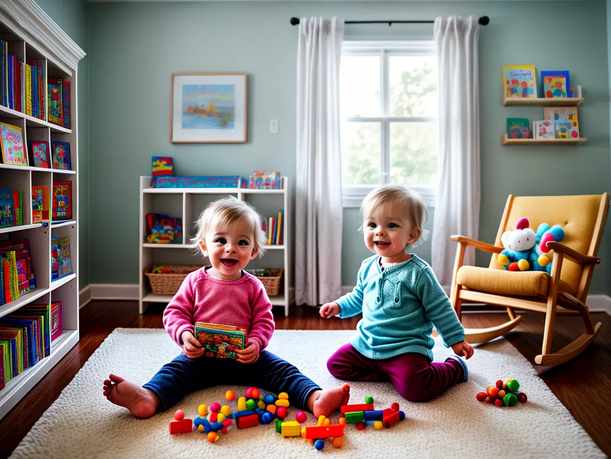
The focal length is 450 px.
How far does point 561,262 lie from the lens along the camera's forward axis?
6.72 feet

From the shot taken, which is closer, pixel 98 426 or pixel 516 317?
pixel 98 426

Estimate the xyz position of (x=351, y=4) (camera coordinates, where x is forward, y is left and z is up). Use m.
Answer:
(3.25, -0.33, 1.61)

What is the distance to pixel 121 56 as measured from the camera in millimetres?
3300

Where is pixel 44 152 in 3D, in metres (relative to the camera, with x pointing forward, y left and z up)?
(2.02, 1.16, 0.34)

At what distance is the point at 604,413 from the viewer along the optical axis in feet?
5.31

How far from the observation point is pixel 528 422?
1540 mm

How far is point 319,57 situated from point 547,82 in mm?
1599

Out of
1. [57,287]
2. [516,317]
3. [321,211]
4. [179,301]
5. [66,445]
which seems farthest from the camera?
[321,211]

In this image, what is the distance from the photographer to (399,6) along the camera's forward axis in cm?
325

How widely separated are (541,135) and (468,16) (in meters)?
0.99

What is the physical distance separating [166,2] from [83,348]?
246 centimetres

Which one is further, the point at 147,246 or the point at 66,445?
the point at 147,246

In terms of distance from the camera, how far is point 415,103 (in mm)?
3358

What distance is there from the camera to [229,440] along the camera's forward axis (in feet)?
4.63

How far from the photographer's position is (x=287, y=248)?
3.03m

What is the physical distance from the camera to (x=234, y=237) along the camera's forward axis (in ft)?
5.56

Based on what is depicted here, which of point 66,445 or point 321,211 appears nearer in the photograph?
point 66,445

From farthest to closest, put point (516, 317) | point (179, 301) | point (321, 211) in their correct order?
point (321, 211) → point (516, 317) → point (179, 301)

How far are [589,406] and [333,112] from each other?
227cm

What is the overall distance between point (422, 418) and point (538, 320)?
1.66 meters

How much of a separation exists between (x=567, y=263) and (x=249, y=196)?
6.78 ft

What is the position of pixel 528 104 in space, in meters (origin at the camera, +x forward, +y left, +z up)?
(3.20, -1.57, 0.88)
